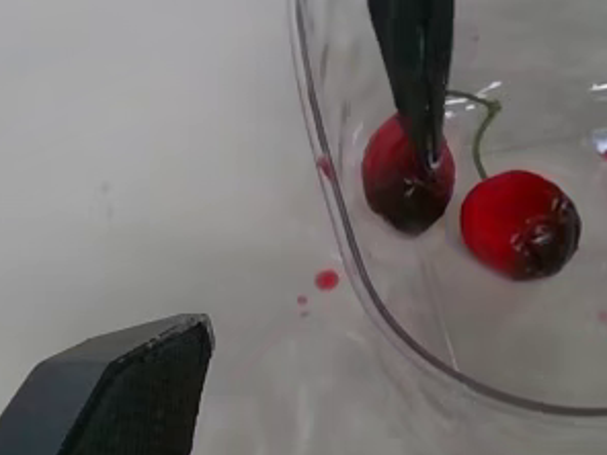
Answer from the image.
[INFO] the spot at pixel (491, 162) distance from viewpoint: 25.5 cm.
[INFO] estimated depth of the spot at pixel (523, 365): 21.2 cm.
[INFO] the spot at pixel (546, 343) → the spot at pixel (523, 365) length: 1.0 cm.
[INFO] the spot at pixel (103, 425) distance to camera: 7.2 cm.
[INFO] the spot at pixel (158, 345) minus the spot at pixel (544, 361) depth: -12.4 cm.
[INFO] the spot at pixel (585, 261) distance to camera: 22.9 cm.
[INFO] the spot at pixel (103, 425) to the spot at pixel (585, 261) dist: 18.7 cm.
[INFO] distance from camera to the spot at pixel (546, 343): 21.4 cm.
